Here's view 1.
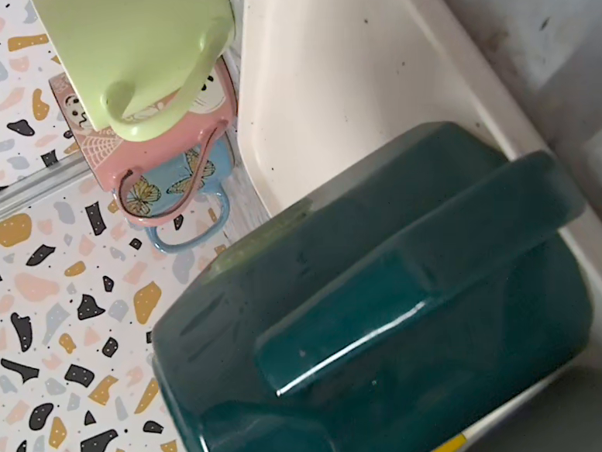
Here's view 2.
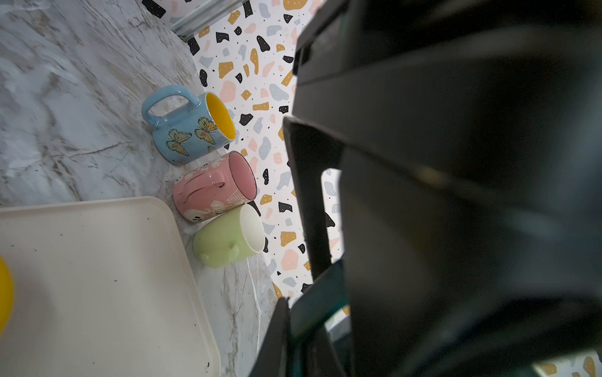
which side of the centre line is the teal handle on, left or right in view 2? left
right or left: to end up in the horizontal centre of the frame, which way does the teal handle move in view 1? left
